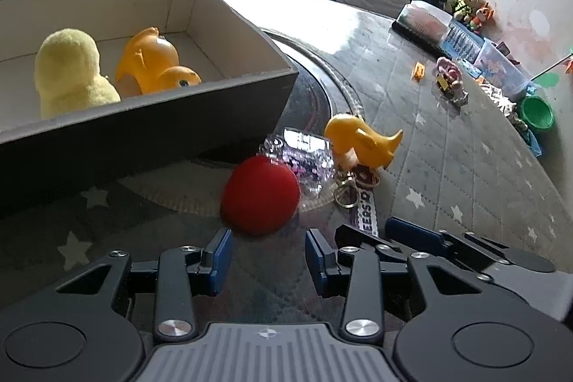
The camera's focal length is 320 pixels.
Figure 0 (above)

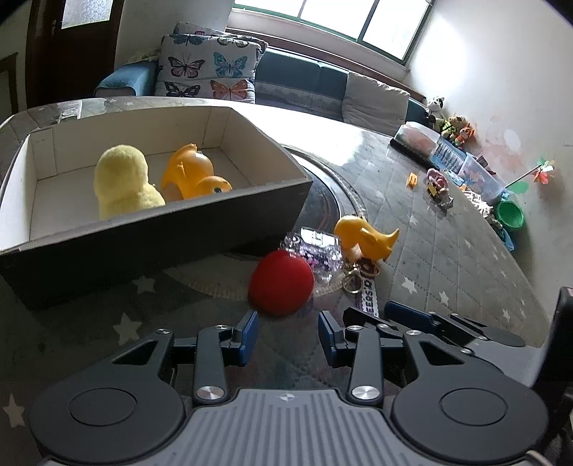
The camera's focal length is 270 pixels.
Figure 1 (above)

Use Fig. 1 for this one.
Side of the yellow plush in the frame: left.
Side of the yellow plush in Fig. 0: left.
